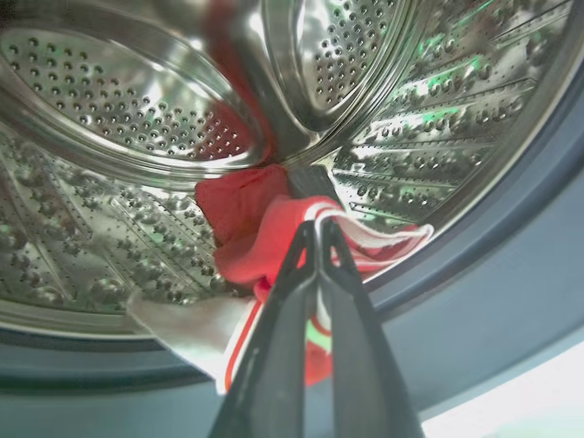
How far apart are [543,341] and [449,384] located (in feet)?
0.176

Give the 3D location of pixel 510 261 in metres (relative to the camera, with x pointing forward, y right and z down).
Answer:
(0.162, 0.127, 0.025)

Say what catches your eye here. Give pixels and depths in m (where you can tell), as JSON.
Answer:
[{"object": "grey seal", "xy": [546, 243], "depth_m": 0.147}, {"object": "red garment", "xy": [248, 230]}]

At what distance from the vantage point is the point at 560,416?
183 millimetres

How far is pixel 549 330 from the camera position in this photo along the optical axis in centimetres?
13.7

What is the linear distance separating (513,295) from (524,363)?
1.37 inches

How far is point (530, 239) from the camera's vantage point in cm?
15.6

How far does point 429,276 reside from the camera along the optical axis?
19.8cm

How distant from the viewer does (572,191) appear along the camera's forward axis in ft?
0.455

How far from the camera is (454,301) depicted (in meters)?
0.178

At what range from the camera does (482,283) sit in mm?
171

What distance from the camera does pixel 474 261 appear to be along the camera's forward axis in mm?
181

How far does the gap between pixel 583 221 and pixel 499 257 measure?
0.154 ft

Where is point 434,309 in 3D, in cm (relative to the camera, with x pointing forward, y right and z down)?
(18.4, 9.1, 5.8)

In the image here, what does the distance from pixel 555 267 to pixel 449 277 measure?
60 mm
